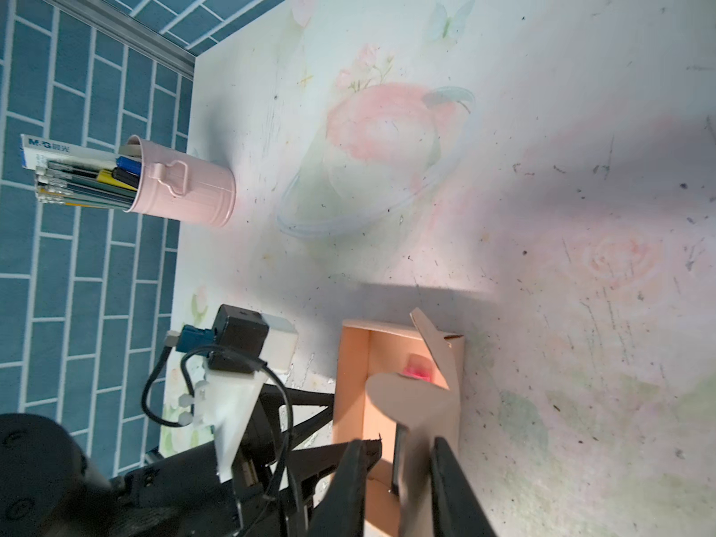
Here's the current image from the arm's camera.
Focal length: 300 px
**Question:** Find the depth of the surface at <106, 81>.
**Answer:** The scene depth at the surface at <106, 81> is 23.0 inches.

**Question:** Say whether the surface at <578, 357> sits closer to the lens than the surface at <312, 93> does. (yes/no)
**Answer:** yes

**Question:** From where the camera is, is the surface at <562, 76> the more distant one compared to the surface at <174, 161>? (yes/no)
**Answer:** no

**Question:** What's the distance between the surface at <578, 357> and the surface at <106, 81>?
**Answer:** The real-world distance between the surface at <578, 357> and the surface at <106, 81> is approximately 31.0 inches.

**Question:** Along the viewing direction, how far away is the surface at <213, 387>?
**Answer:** Looking through the camera, the surface at <213, 387> is about 7.0 inches away.

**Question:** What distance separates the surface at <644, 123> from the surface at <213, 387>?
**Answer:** Taking depth into account, the surface at <644, 123> and the surface at <213, 387> are 12.1 inches apart.

